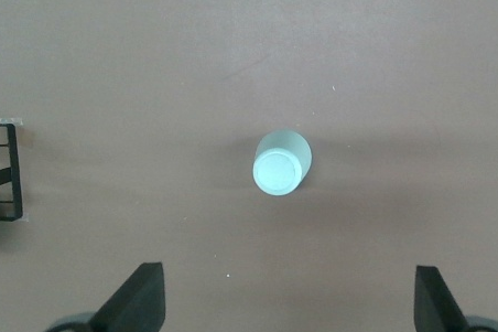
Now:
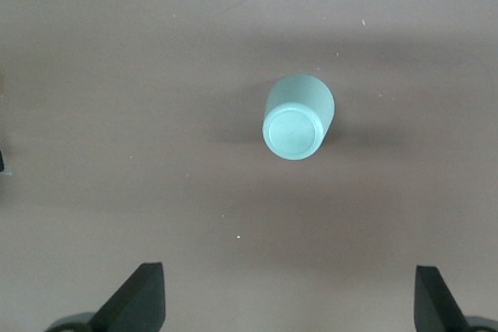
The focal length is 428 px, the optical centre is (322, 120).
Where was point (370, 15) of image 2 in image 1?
[338, 82]
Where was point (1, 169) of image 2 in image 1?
[20, 215]
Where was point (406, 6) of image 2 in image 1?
[366, 75]
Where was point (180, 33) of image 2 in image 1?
[186, 97]
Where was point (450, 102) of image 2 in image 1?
[405, 150]
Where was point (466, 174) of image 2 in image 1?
[423, 213]
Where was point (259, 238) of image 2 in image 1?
[246, 276]
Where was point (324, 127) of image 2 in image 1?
[303, 168]
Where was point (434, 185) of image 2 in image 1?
[397, 223]
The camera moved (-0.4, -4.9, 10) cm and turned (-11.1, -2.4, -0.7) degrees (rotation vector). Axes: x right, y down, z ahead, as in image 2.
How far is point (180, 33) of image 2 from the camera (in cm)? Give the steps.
In image 1: (186, 97)
Lens distortion: small
With the camera's turn undone = (186, 97) rotated by (11.1, 2.4, 0.7) degrees = (203, 11)
Disparity in x = 203 - 180 = 23 px
Pixels from centre = 203 - 322 = -119 px
Depth = (focal length * move right - pixels from centre * move ahead) / disparity = (428 * (-0.4) - (-119) * 10) / 23 = (-171.2 - (-1190)) / 23 = 1018.8 / 23 = 44.3 cm
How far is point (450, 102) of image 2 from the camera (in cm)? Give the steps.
In image 1: (405, 150)
Lens distortion: small
With the camera's turn undone = (405, 150) rotated by (11.1, 2.4, 0.7) degrees = (424, 68)
Disparity in y = 68 - 102 = -34 px
Pixels from centre = 68 - 120 = -52 px
Depth = (focal length * move down - pixels from centre * move ahead) / disparity = (428 * (-4.9) - (-52) * 10) / (-34) = (-2097.2 - (-520)) / (-34) = -1577.2 / (-34) = 46.4 cm
